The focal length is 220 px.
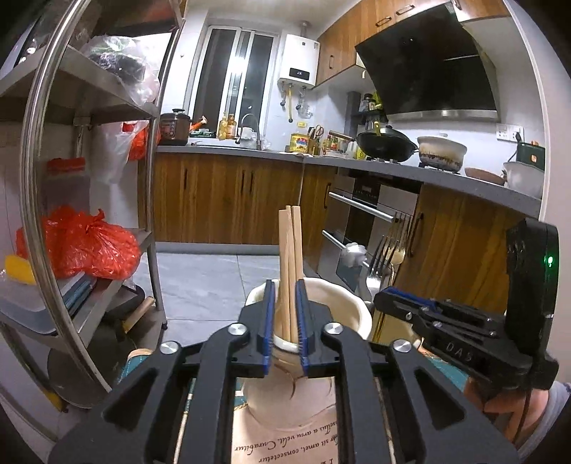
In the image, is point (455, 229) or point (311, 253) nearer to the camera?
point (455, 229)

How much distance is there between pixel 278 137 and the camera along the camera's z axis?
190.6cm

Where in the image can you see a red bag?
(89,246)

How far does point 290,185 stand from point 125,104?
4.219 ft

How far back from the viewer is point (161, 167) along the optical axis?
127.0cm

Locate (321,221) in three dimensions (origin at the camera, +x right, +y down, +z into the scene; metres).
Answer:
(0.227, -0.073, 1.260)

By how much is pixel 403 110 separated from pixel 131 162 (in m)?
1.798

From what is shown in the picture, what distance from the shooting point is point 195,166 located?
1.337 meters

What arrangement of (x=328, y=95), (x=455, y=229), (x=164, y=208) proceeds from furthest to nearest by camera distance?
(x=328, y=95)
(x=164, y=208)
(x=455, y=229)

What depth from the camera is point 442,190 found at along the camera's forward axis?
50.3cm

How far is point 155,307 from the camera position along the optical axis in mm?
777

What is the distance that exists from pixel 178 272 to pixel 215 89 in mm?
1706

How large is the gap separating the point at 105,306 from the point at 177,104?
5.806 feet

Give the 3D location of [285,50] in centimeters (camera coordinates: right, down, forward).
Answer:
(2.6, -167.3, 148.4)

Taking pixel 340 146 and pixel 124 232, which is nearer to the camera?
pixel 124 232

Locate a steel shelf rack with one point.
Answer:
(33, 177)

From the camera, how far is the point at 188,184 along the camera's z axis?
136.3 cm

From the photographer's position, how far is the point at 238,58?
164.3cm

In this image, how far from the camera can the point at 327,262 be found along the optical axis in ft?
3.861

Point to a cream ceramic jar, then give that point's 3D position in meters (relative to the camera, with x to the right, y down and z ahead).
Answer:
(353, 314), at (0.050, 0.057, 0.142)
